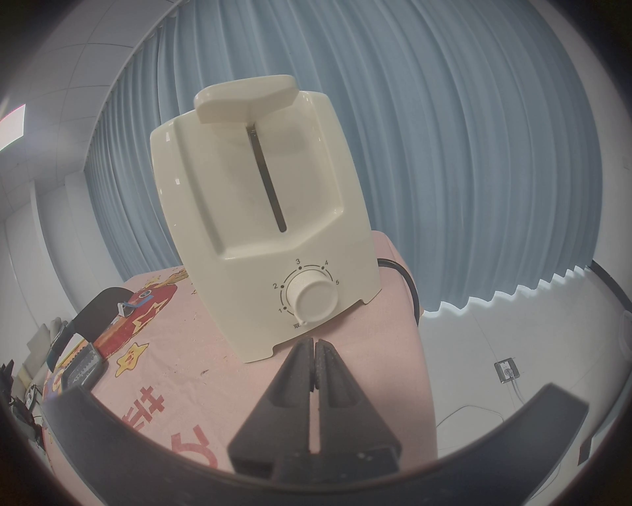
(1) What is the distance between the camera and the point at (239, 187) in meters?
Solution: From the lens, the point at (239, 187) is about 0.085 m away.
(2) How far is the point at (431, 286) from me, looking through this camera in meters?
Solution: From the viewpoint of this photo, the point at (431, 286) is 0.849 m away.
(3) How far does the point at (336, 237) lie from the point of view of this shot in meters?
Solution: Relative to the camera, the point at (336, 237) sits at a depth of 0.111 m.
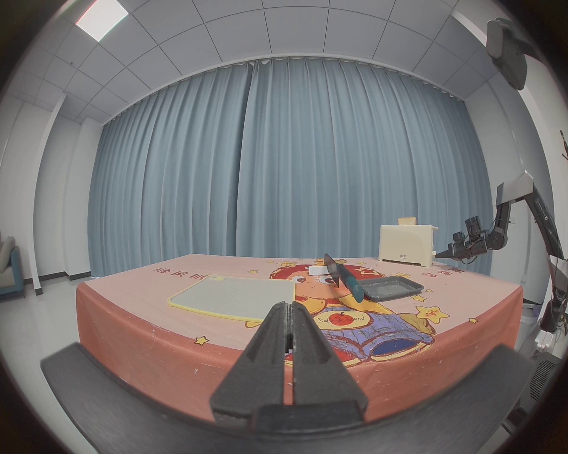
(4) What is the distance between the camera and the point at (166, 203) in meters?
Solution: From the lens, the point at (166, 203) is about 1.285 m away.
(5) How far is the point at (225, 335) from me, looking through this camera in meters?
Solution: From the viewpoint of this photo, the point at (225, 335) is 0.180 m away.
(6) How far does the point at (240, 255) lie from the point of view of this shot in meters?
Solution: Relative to the camera, the point at (240, 255) sits at a depth of 1.191 m.
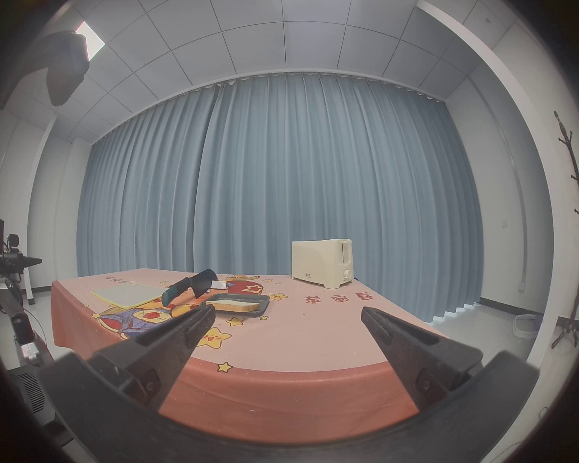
(7) What is the distance between the camera and the point at (431, 243) in meters?
Solution: From the lens, the point at (431, 243) is about 1.142 m away.
(8) How far is the point at (338, 163) from me, looking through this camera in meters?
Solution: From the viewpoint of this photo, the point at (338, 163) is 1.235 m away.
(9) How far does the point at (212, 204) lie from the point of view of this shot in meters?
Solution: Relative to the camera, the point at (212, 204) sits at a depth of 1.259 m.
